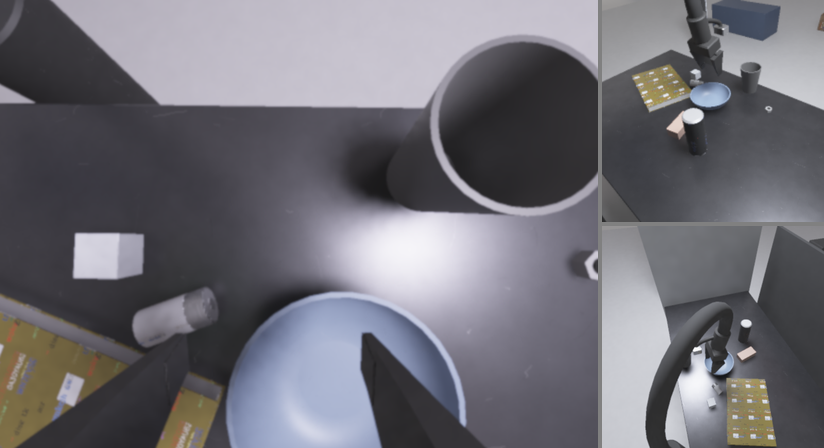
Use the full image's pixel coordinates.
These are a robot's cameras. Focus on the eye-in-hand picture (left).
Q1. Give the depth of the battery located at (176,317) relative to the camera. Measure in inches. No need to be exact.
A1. 7 in

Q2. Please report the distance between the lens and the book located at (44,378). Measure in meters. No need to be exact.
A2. 0.19 m

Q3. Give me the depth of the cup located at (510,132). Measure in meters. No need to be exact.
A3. 0.16 m

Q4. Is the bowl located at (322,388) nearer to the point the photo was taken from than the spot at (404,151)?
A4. no

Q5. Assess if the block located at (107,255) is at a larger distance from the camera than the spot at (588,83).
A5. yes

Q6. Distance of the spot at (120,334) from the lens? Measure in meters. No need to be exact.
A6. 0.21 m

